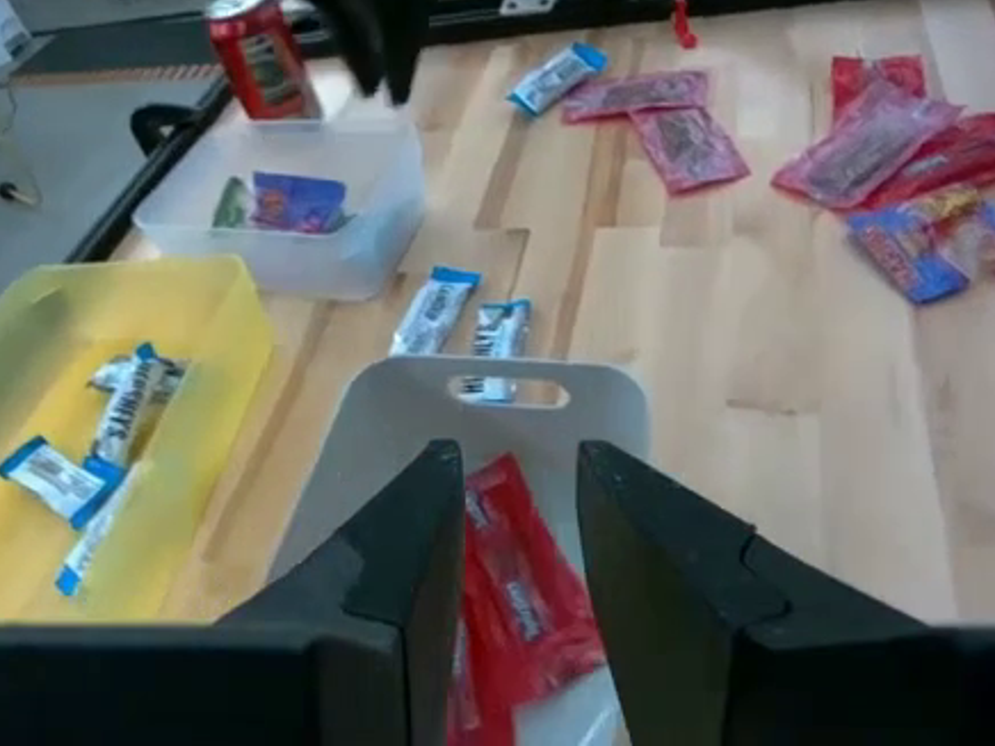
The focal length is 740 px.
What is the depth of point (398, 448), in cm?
37.6
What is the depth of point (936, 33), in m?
0.545
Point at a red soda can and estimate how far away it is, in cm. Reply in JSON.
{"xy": [254, 51], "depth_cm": 60.5}
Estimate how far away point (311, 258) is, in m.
0.474
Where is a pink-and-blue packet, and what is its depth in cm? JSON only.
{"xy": [284, 201], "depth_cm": 55.8}
